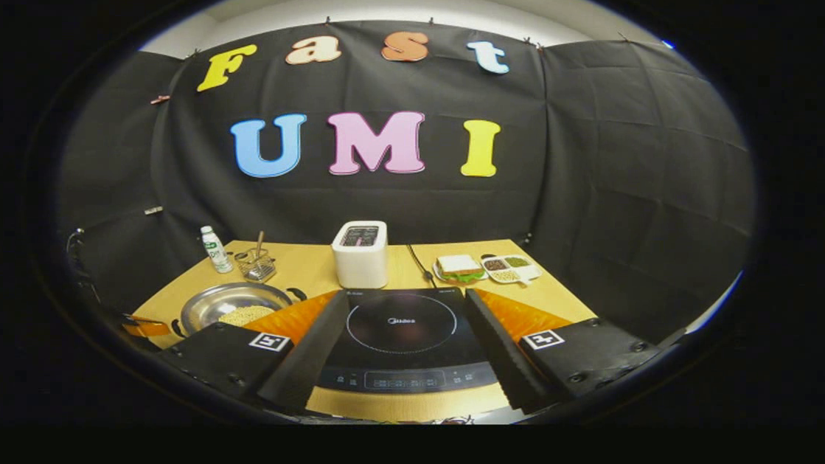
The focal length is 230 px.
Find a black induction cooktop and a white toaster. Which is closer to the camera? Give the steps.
Black induction cooktop: pixel (405, 351), depth ≈ 28.2 cm
White toaster: pixel (360, 244), depth ≈ 50.1 cm
Depths: 28.2 < 50.1
Closer to the camera: black induction cooktop
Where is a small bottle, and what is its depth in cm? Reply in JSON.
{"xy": [222, 264], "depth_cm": 49.3}
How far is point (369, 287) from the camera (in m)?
0.520
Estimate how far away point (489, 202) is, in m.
0.877
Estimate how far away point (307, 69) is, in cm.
61.3
